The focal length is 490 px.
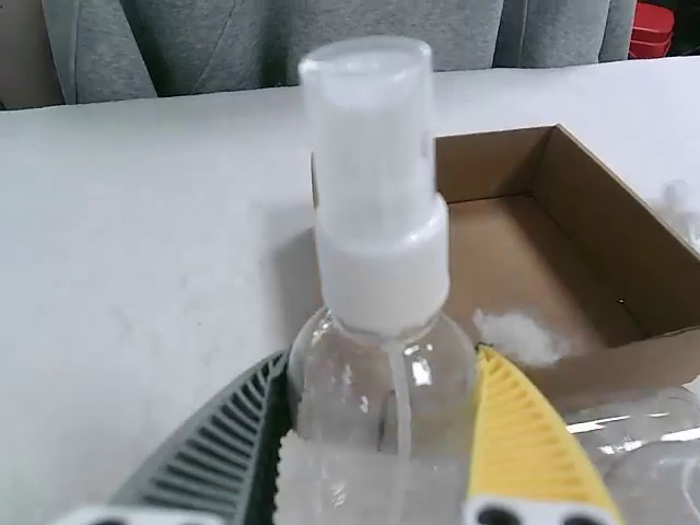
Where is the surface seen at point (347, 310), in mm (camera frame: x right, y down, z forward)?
(-1, 9, 91)

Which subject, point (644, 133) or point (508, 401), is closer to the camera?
point (508, 401)

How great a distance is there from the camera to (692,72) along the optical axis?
0.493 metres

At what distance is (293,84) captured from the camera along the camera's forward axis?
45.6 centimetres

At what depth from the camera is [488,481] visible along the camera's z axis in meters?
0.081

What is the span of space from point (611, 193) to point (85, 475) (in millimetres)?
282

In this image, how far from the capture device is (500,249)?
0.985ft

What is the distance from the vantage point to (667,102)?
0.447 meters

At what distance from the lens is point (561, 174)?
0.984 feet

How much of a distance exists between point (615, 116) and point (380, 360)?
1.385 feet

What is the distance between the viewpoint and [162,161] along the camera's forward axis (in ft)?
1.205

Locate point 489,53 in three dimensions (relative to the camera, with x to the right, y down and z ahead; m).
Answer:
(0.129, -0.197, 0.465)

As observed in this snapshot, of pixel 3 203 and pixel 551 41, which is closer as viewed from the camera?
pixel 3 203

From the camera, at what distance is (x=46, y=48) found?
45.3cm

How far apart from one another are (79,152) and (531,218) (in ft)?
1.084

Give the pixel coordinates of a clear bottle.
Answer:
[377, 421]

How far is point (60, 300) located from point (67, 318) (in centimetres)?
1.5

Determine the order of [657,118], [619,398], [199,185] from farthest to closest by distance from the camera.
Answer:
[657,118]
[199,185]
[619,398]
